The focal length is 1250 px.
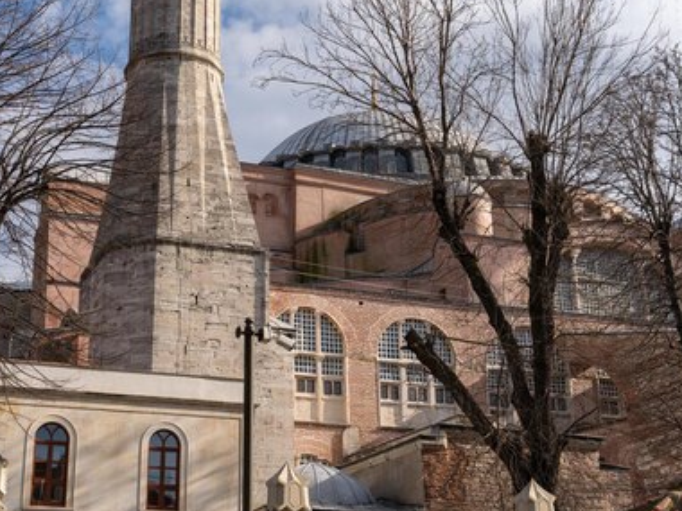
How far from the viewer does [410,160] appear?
1738 inches

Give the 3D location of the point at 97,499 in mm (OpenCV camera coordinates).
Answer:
(-3563, 3572, 18437)

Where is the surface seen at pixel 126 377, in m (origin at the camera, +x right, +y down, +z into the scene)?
(-3.29, 1.87, 19.26)

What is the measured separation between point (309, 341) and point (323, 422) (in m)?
2.04

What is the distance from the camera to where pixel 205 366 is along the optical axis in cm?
2200

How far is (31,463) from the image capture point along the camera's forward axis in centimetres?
1827

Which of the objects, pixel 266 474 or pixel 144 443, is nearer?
pixel 144 443

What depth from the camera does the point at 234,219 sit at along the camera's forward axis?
2360 cm

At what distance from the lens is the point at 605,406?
33.1 meters

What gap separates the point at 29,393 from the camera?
17.6 meters

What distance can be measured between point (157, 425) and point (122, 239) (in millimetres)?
4669

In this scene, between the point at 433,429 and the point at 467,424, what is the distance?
683 millimetres

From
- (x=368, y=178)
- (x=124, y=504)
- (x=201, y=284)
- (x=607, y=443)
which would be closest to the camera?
(x=124, y=504)

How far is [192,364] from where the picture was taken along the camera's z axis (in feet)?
72.0

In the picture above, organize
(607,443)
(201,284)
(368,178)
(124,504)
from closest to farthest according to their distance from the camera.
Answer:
1. (124,504)
2. (201,284)
3. (607,443)
4. (368,178)

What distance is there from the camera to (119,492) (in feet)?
61.0

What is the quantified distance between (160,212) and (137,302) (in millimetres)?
1671

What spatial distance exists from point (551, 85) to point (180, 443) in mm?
8591

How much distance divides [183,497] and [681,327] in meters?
7.66

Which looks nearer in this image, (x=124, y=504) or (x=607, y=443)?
(x=124, y=504)

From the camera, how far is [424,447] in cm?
2403

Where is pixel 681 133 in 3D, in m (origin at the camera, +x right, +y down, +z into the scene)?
(4.63, -1.66, 17.12)

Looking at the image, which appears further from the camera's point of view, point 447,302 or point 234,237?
point 447,302
